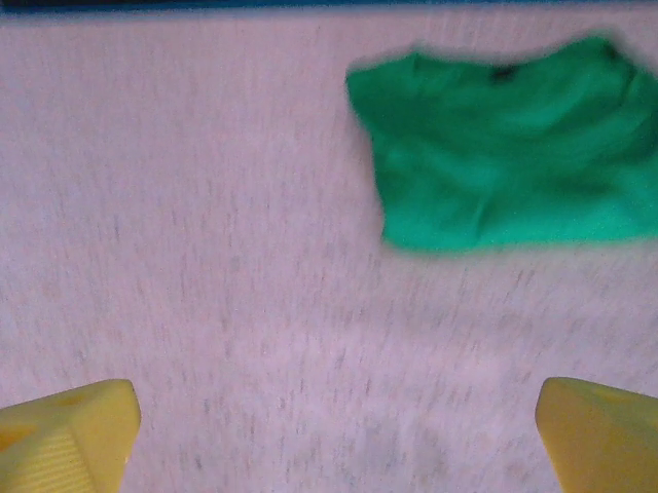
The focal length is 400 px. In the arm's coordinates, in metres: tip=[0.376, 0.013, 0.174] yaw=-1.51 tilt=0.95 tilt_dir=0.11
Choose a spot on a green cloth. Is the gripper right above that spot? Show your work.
Green cloth: at (531, 151)
Where the gripper would land: (357, 437)
Error right in the image: about 0.119 m
Error up in the image: about 0.162 m
Image right, in the arm's axes = (cos(yaw), sin(yaw)) = (cos(-1.51), sin(-1.51)) = (0.061, -0.998)
Image up, in the arm's axes = (-sin(yaw), cos(yaw)) = (0.998, 0.061)
Move = error right * image right + error up * image up = 0.119 * (0.061, -0.998) + 0.162 * (0.998, 0.061) = (0.169, -0.109) m
Target = tip + move = (0.376, 0.013) + (0.169, -0.109) = (0.545, -0.096) m
Length of the move = sqrt(0.169^2 + (-0.109)^2) = 0.201 m
Lined up (within 0.02 m)? 0.201 >= 0.02, so no
